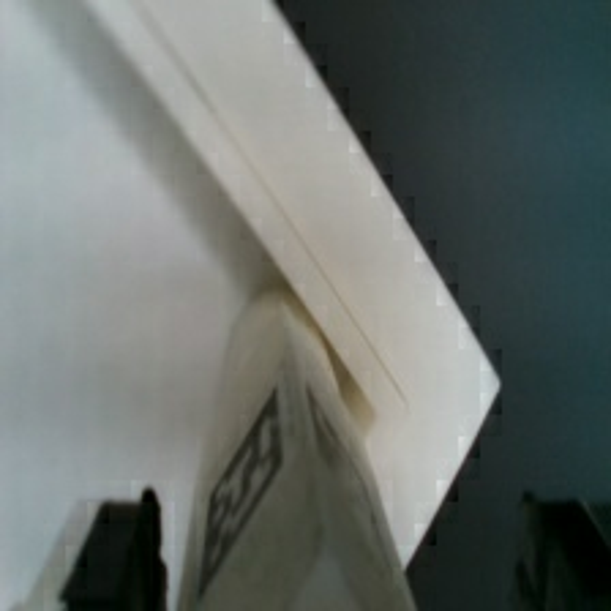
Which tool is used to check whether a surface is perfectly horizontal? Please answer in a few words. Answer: A spirit level
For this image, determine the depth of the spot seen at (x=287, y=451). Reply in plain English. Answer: Depth: 7.3cm.
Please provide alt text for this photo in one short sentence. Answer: A close-up view shows a pale object with dark markings against a white, angular surface, with a dark background to the right.
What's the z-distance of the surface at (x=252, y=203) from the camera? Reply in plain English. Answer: 10.7cm, roughly.
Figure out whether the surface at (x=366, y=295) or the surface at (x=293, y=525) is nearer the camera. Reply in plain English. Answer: The surface at (x=293, y=525), it seems.
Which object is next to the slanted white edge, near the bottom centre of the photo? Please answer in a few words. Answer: A pale object with dark markings
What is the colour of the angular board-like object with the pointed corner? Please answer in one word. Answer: White
